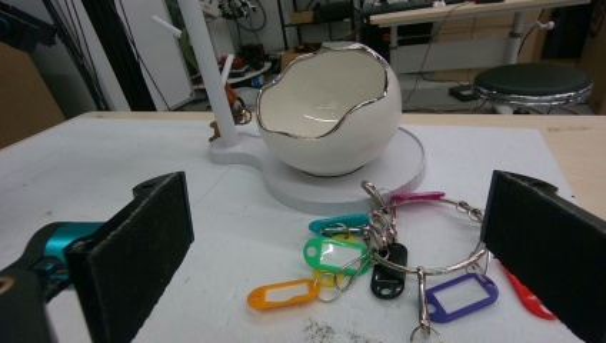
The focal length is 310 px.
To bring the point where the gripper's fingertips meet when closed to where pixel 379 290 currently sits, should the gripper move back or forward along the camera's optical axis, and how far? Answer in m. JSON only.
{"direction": "forward", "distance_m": 0.085}

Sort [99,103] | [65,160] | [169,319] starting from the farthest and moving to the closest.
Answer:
[99,103] → [65,160] → [169,319]

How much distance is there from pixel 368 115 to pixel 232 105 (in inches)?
8.53

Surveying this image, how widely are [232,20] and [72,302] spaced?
3381mm

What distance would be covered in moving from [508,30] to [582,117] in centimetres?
193.4

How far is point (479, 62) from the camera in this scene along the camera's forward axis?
201.5 centimetres

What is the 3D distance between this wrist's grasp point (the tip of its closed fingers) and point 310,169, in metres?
0.160

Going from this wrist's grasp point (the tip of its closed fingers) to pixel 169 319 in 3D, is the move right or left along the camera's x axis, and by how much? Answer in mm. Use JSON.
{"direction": "left", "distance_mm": 97}

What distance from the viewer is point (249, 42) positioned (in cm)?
322.9

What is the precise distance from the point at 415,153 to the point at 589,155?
7.36 inches

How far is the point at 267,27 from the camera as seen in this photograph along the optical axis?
10.148ft

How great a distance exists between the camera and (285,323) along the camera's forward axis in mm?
192

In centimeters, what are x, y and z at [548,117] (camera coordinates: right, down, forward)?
(32.4, -7.0, 40.7)

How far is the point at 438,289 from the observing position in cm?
19.2

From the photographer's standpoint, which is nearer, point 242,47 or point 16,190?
point 16,190

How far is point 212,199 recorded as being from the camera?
1.037ft

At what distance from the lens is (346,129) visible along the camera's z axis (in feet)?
0.782

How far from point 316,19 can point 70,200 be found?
279.4 cm

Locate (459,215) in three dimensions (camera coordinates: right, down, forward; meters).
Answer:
(0.126, 0.035, 0.248)

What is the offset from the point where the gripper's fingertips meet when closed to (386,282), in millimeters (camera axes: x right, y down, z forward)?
(45, 66, 89)

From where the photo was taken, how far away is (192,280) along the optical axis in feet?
0.755

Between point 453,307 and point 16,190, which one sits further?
point 16,190

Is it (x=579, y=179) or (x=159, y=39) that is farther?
(x=159, y=39)

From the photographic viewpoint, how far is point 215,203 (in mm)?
309

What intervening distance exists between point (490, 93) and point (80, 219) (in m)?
1.072

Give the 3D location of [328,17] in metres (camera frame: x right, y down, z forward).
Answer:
(0.220, -1.340, 2.709)

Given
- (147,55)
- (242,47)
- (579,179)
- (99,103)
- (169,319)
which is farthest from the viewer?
(242,47)
